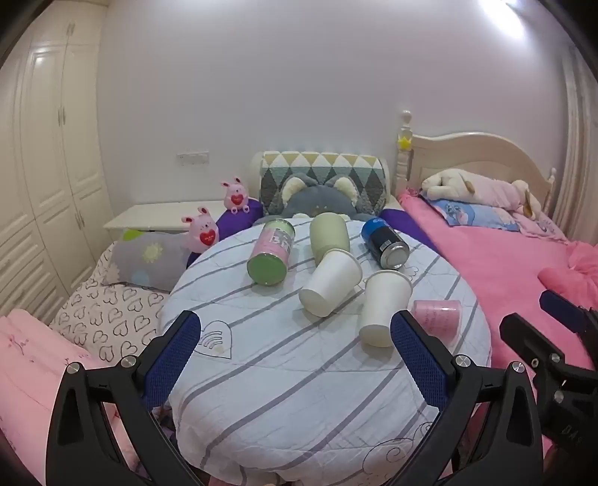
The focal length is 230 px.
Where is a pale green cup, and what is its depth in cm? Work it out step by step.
Position in the image: (329, 233)
Edges: (310, 241), (347, 231)
Span in the image = √((347 − 310)² + (241 − 231)²) = 38 px
Physical span ≈ 7.3 cm
Distance from the camera = focal length × physical span ÷ span in the image = 230 × 7.3 ÷ 38 = 44.2 cm
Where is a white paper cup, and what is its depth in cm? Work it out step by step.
Position in the image: (339, 272)
Edges: (304, 307), (353, 256)
Span in the image = √((353 − 304)² + (307 − 256)²) = 71 px
Physical span ≈ 10.5 cm
Distance from the camera = focal length × physical span ÷ span in the image = 230 × 10.5 ÷ 71 = 34.0 cm
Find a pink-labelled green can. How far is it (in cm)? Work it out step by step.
Position in the image: (268, 260)
Edges: (253, 247), (289, 255)
Span in the image = √((289 − 253)² + (255 − 247)²) = 37 px
Physical span ≈ 5.9 cm
Distance from the camera = focal length × physical span ÷ span in the image = 230 × 5.9 ÷ 37 = 36.7 cm
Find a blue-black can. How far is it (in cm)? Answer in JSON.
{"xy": [387, 247], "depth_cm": 39.4}
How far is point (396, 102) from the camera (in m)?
1.04
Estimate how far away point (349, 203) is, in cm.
105.0
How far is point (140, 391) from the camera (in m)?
0.06
